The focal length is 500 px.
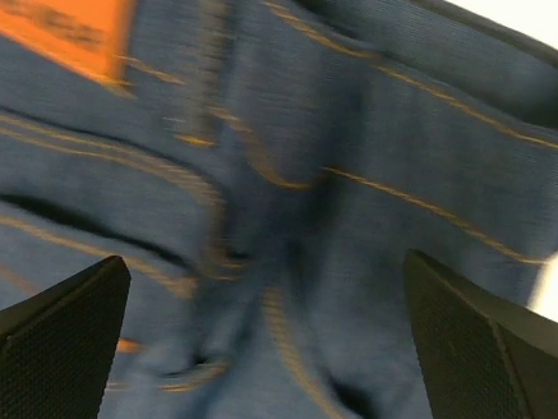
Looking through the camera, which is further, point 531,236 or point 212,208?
point 212,208

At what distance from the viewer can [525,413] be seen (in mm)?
75

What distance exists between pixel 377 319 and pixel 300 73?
9.9cm

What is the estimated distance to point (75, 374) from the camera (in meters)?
0.112

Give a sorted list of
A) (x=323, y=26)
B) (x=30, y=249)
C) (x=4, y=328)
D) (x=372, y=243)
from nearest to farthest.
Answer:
(x=4, y=328), (x=323, y=26), (x=372, y=243), (x=30, y=249)

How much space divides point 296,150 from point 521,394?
106 millimetres

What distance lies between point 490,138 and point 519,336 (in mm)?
72

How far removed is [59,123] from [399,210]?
5.10 inches

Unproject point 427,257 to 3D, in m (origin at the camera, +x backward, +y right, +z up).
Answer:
(-0.138, 0.041, -0.013)

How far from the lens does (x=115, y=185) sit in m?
0.197

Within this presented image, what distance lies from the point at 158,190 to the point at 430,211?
100mm

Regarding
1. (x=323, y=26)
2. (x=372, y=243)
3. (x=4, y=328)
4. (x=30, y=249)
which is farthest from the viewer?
(x=30, y=249)

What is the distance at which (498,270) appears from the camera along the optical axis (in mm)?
156

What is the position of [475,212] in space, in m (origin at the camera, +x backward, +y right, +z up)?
(-0.152, 0.060, -0.001)

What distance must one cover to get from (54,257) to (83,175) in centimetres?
4.5

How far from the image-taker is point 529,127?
0.131 metres

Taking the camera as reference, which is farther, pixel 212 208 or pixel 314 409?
pixel 314 409

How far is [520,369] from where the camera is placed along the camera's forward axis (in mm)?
77

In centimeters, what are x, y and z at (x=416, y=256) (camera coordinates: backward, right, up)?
(-14.0, 3.8, -1.3)

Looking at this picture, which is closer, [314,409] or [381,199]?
[381,199]

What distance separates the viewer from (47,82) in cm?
18.5

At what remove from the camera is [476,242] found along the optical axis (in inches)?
6.14

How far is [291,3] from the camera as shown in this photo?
143 mm
